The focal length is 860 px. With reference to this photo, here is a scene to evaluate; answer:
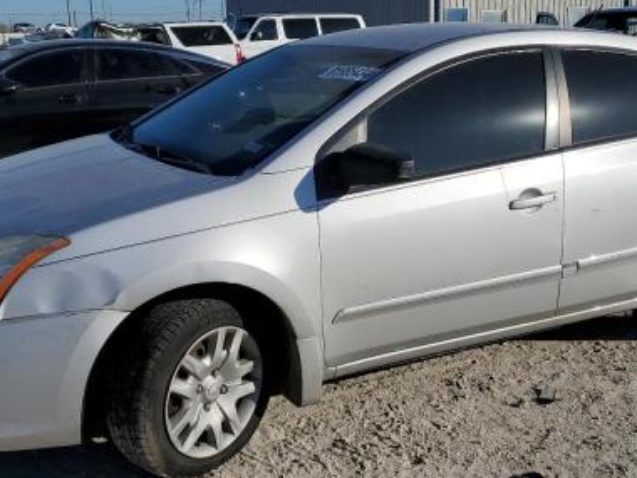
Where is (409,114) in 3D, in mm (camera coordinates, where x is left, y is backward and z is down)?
(-371, -3485, -503)

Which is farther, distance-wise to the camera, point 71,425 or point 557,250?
point 557,250

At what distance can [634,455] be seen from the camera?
10.8 ft

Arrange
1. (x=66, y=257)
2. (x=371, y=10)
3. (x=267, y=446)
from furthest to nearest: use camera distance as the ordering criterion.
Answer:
(x=371, y=10), (x=267, y=446), (x=66, y=257)

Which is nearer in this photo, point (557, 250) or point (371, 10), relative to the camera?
point (557, 250)

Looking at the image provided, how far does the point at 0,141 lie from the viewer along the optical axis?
7.84 meters

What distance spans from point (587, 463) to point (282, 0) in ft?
107

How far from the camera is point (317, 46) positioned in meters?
4.22

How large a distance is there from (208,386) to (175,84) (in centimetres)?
607

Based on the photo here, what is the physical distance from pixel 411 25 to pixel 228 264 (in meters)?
2.08

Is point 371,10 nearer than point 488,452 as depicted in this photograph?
No

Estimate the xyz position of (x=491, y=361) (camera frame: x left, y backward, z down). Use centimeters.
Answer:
(-84, -415, 59)

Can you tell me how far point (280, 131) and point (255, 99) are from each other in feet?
1.76

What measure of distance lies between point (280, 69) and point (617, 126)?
1599mm

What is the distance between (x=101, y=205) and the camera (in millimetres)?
3104

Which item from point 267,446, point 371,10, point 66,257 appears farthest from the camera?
point 371,10

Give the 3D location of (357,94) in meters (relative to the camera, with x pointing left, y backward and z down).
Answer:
(-0.16, -3.41, -0.57)

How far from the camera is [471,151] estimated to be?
11.7 feet

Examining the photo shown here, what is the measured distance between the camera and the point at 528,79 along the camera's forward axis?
377 centimetres

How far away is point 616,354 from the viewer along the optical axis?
166 inches

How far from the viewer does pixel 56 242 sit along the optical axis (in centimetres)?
290

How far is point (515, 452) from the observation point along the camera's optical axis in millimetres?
3333

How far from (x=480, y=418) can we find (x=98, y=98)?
5.82m
